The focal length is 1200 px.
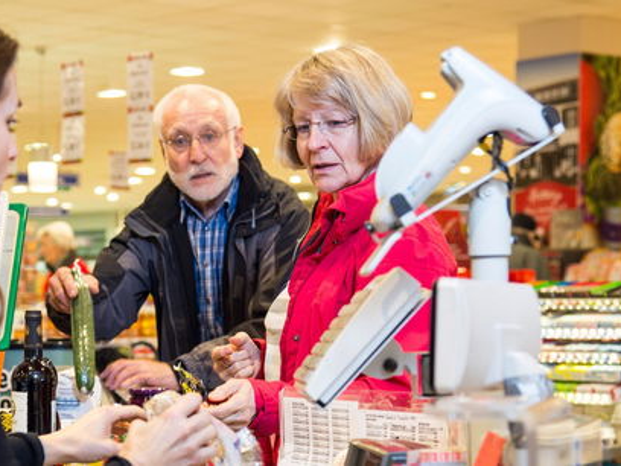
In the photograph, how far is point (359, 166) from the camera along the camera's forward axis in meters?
2.38

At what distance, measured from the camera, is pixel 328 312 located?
2.26m

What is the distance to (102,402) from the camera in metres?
2.78

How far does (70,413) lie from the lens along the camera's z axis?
2553 millimetres

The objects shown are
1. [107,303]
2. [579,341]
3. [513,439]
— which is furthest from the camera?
[579,341]

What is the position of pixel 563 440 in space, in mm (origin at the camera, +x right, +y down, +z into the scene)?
(300, 246, 1443)

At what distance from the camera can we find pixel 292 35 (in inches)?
399

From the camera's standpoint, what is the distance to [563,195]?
31.3 ft

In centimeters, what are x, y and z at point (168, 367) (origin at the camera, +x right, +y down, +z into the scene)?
(-32, 30, 266)

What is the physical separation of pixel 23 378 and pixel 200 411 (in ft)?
2.79

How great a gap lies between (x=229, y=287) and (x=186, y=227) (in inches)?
9.1

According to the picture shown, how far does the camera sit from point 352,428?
195 centimetres

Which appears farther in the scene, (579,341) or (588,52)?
(588,52)

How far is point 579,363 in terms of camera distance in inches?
207

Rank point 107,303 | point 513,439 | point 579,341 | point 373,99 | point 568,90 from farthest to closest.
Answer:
point 568,90 → point 579,341 → point 107,303 → point 373,99 → point 513,439

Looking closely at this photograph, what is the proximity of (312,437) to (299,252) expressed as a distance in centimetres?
67

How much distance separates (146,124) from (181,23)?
3.05 ft

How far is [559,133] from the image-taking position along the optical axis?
163cm

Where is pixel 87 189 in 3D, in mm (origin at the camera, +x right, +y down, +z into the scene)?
(-4792, -933, 25612)

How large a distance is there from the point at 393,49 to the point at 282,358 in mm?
8725

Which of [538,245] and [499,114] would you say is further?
[538,245]

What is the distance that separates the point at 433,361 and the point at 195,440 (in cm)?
42

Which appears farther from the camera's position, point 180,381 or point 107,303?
point 107,303
